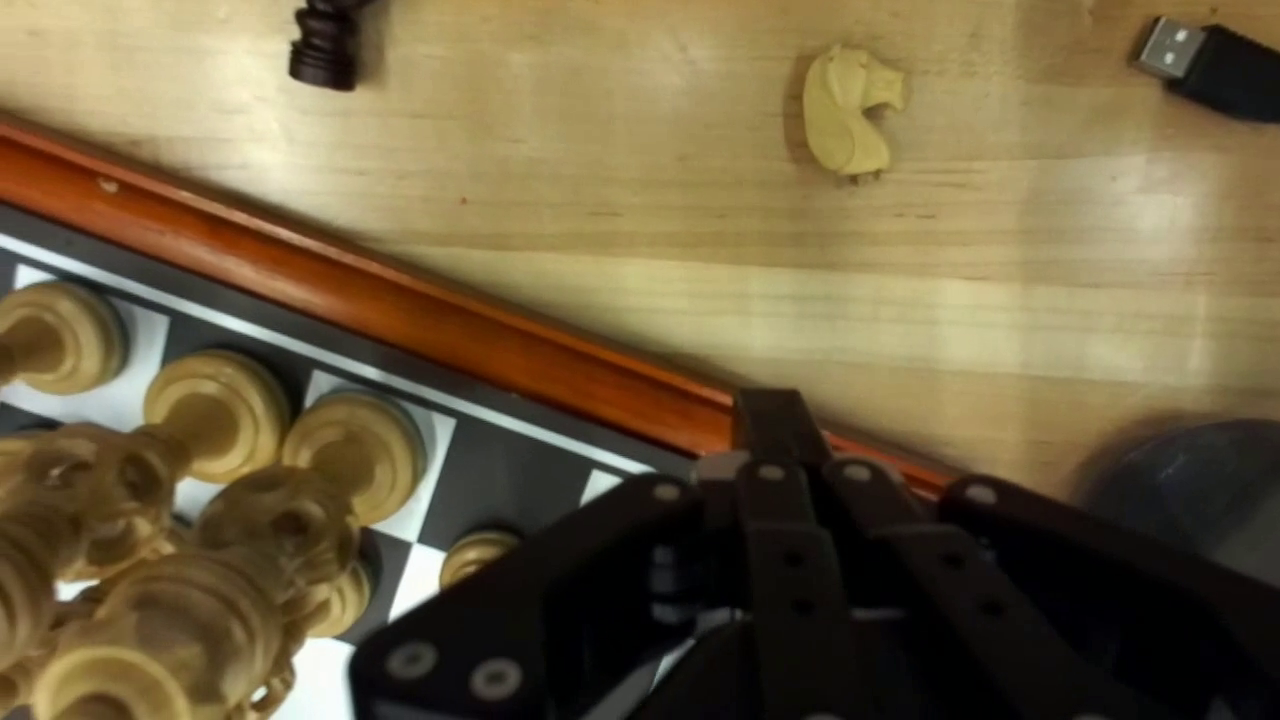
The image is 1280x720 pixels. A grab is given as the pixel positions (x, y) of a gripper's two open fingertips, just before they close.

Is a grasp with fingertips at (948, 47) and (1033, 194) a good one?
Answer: No

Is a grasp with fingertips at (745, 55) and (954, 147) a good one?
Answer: Yes

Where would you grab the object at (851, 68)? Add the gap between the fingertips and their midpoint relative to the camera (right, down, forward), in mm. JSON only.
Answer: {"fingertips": [[827, 2], [861, 214]], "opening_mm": 54, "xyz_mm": [54, -66, 194]}

